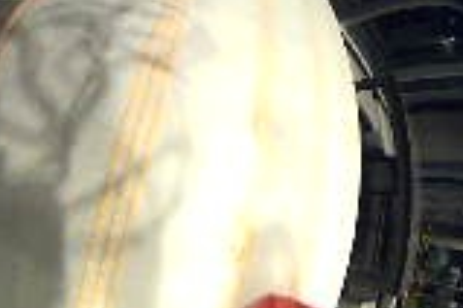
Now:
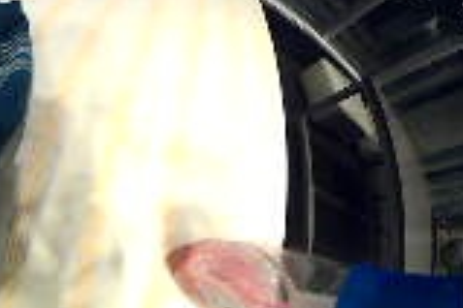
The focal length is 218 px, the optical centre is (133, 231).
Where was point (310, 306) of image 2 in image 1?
moved
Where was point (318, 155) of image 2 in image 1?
hidden
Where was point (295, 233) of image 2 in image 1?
hidden
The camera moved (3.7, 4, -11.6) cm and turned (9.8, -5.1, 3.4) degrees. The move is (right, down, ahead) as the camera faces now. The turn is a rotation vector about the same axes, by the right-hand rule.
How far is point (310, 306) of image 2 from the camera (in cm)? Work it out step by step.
Same point in image 1: it moved, so can't triangulate
Depth ~ 8.1 cm
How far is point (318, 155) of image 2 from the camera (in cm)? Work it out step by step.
Same point in image 1: hidden, so can't triangulate
Depth ~ 114.5 cm
